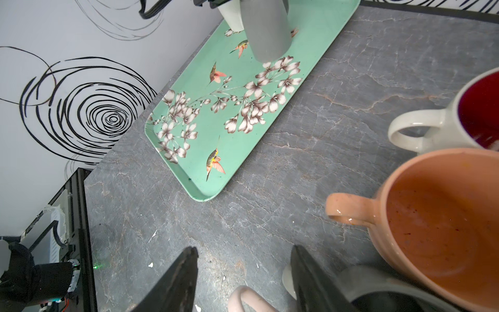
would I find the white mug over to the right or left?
right
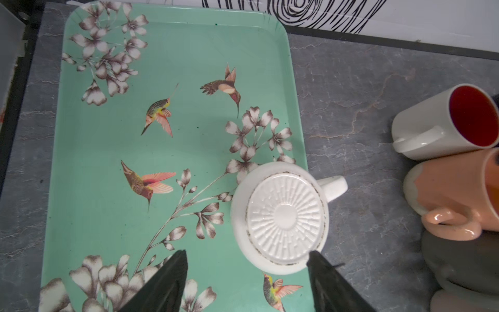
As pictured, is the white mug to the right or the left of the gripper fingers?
right
